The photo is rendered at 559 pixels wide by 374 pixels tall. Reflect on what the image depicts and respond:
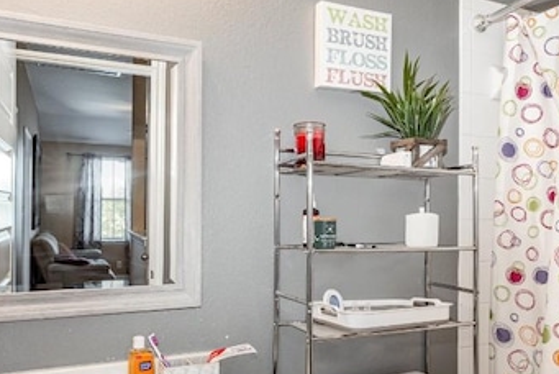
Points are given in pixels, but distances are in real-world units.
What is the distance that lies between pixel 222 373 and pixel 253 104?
0.76 m

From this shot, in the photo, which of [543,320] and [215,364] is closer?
[215,364]

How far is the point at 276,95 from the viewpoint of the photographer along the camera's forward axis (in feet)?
4.90

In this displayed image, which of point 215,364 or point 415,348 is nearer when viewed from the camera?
point 215,364

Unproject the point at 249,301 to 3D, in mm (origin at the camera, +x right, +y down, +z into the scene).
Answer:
(-81, 327, 1406)

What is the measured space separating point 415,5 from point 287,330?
3.78 ft

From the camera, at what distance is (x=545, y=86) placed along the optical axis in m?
1.61

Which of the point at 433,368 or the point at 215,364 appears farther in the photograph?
the point at 433,368

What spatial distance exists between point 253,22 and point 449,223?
925mm

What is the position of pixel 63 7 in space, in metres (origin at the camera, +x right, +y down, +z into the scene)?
(-0.52, -0.42, 1.29)

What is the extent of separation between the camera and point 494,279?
5.53 feet

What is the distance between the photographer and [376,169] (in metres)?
1.41

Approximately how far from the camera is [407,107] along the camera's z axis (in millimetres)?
1496

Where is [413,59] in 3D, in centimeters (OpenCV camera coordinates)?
(46, -42, 172)

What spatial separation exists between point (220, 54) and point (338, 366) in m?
0.99

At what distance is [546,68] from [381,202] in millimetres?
672

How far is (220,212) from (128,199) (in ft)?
0.79

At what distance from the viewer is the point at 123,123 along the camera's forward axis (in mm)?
1329

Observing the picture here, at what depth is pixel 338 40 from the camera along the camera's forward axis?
61.7 inches

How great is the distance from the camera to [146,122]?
52.8 inches

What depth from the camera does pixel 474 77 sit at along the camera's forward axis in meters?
1.82
